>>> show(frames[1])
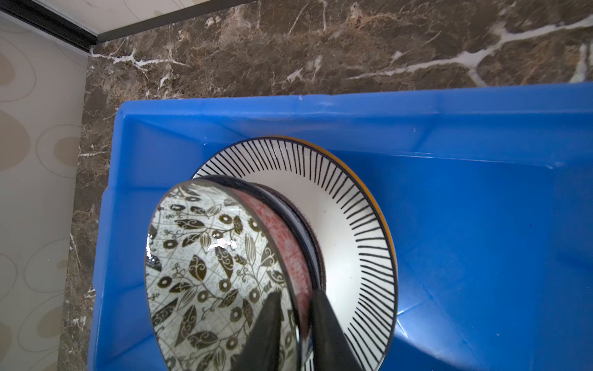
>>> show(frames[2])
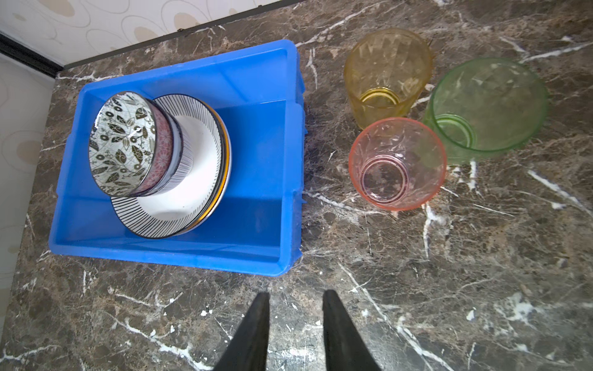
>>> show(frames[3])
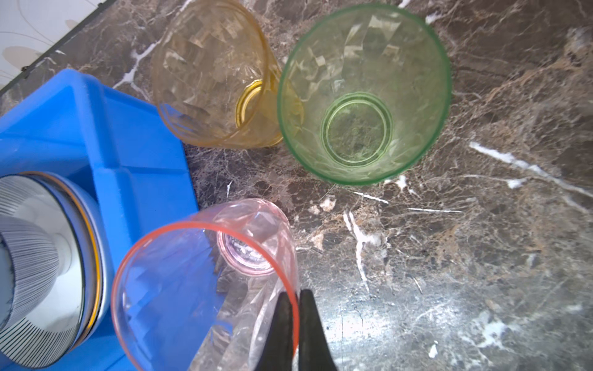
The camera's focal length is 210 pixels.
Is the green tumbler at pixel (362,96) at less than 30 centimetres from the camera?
Yep.
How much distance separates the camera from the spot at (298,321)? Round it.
8 centimetres.
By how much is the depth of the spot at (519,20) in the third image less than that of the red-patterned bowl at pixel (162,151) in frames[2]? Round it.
8 centimetres.
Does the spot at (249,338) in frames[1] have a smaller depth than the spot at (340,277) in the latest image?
Yep.
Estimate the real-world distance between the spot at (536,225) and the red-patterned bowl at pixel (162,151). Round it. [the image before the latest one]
42 centimetres.
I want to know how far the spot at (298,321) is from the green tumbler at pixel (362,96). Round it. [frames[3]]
17 centimetres.
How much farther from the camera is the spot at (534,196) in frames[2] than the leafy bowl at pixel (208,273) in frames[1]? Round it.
8 centimetres.
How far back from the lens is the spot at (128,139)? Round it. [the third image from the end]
19 centimetres.
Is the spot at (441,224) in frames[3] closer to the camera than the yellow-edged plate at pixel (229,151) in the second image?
Yep.
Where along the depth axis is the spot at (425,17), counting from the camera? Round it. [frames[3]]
17 centimetres.
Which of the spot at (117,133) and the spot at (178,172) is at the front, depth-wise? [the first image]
The spot at (117,133).
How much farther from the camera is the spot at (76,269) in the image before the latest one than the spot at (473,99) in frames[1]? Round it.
32 centimetres.
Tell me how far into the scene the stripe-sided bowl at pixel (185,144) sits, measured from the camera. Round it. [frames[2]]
27 centimetres.
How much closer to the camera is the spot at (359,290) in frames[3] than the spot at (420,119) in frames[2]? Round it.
9 centimetres.
